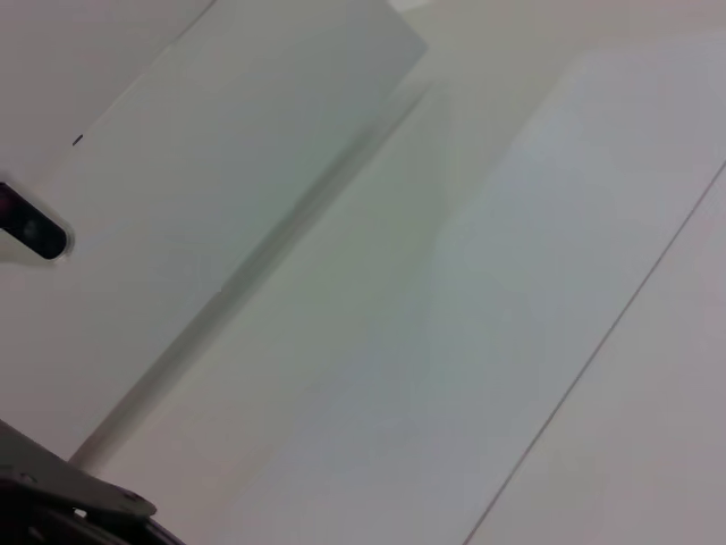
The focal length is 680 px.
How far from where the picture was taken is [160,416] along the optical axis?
3.957ft

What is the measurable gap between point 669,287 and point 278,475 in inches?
21.06

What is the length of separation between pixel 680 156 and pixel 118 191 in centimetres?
88.4

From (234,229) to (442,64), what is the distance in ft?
1.730

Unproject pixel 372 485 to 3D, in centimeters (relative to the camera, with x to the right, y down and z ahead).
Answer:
(0.2, 24.2, 79.3)

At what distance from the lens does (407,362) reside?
0.885 m

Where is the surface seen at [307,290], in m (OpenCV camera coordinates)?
(-0.107, 0.025, 1.168)

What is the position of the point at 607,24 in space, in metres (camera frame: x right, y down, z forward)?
(0.365, -0.387, 1.069)

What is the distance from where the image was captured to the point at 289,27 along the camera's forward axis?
127.1 centimetres

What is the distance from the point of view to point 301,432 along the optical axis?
3.075 ft

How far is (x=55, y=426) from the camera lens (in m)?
1.189

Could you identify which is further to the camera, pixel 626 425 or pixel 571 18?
pixel 571 18

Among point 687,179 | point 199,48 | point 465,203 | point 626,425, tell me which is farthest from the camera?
point 199,48

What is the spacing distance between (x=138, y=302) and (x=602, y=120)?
82.0cm

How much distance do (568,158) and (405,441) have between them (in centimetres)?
43.9

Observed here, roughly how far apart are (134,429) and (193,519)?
0.326m

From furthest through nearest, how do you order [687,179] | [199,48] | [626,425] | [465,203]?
1. [199,48]
2. [465,203]
3. [687,179]
4. [626,425]

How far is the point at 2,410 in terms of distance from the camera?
1.150 meters

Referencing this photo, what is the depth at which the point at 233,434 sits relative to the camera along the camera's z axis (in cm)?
103.4

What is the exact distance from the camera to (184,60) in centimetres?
121.3

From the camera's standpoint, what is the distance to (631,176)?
0.838 metres

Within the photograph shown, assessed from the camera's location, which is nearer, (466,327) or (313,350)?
(466,327)

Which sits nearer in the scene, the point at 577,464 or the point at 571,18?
the point at 577,464
